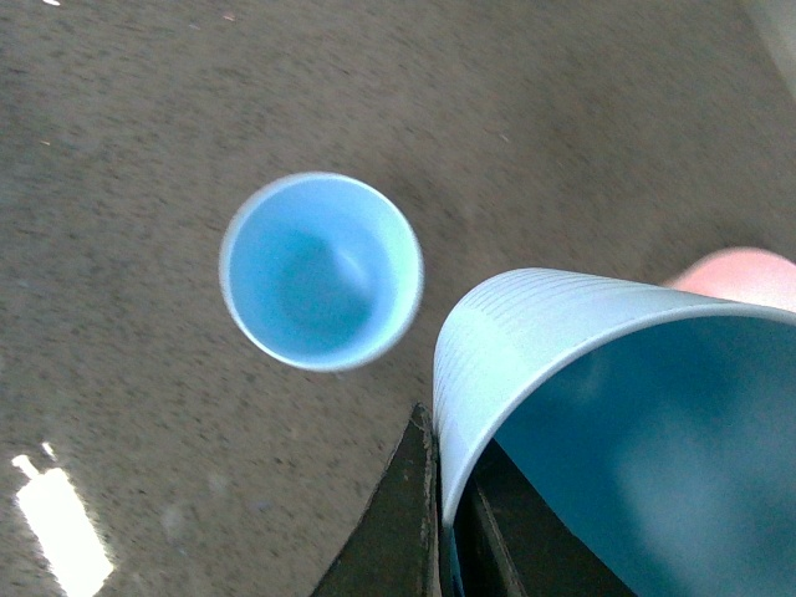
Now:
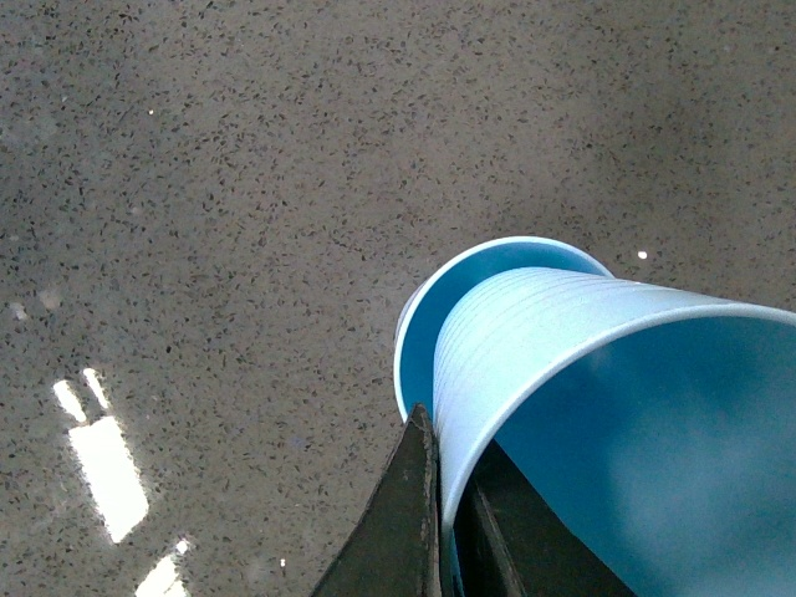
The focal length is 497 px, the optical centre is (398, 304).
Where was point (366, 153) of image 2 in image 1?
[229, 156]
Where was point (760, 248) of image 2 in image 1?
[570, 196]
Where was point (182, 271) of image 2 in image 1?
[81, 266]
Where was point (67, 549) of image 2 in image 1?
out of view
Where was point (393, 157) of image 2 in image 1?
[252, 157]
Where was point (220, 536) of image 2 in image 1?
[134, 492]
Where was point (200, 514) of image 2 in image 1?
[114, 474]
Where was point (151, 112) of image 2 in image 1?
[46, 143]
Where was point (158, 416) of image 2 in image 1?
[69, 391]
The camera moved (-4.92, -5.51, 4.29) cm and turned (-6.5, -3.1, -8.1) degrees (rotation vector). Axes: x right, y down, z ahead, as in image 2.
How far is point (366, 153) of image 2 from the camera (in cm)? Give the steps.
In image 1: (229, 156)
Lens distortion: small
With the camera's turn undone = (229, 156) rotated by (6.5, 3.1, 8.1) degrees = (279, 74)
Parallax in x = 279 − 366 = -87 px
Pixels from centre = 279 − 398 = -119 px
Depth = (focal length × move right − pixels from centre × move ahead) ÷ parallax = (497 × (-4.92) − (-119) × 4.29) ÷ (-87) = (-2445.24 − (-510.51)) ÷ (-87) = -1934.73 ÷ (-87) = 22.2 cm
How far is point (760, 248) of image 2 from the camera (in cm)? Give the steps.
In image 1: (570, 196)
Lens distortion: small
With the camera's turn undone = (570, 196) rotated by (6.5, 3.1, 8.1) degrees = (625, 161)
Parallax in x = 625 − 760 = -135 px
Pixels from centre = 625 − 398 = 227 px
Depth = (focal length × move right − pixels from centre × move ahead) ÷ parallax = (497 × (-4.92) − 227 × 4.29) ÷ (-135) = (-2445.24 − 973.83) ÷ (-135) = -3419.07 ÷ (-135) = 25.3 cm
